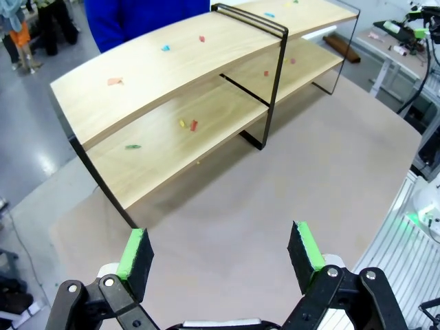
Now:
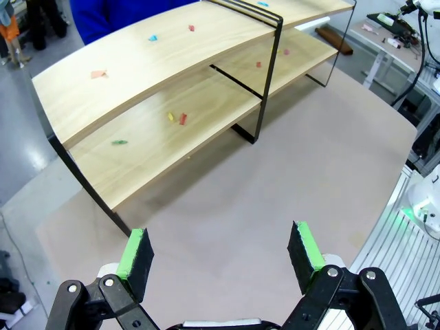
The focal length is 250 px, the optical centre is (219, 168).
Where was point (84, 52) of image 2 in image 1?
[100, 60]
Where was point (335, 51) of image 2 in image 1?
[341, 59]
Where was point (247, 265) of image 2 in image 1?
[254, 266]
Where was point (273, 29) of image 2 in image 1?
[279, 40]
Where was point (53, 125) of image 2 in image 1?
[73, 127]
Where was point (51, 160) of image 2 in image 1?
[62, 165]
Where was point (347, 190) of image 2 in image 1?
[352, 194]
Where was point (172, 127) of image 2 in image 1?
[184, 133]
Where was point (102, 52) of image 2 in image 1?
[118, 60]
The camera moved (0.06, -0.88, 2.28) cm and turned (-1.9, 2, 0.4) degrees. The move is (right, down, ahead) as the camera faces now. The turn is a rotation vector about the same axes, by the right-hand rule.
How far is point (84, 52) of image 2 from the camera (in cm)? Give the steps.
Match in image 1: (100, 60)
Lens distortion: too large to triangulate
Depth ≈ 34.4 cm
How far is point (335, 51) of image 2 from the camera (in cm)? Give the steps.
Match in image 1: (341, 59)
Lens distortion: too large to triangulate
Depth ≈ 69.5 cm
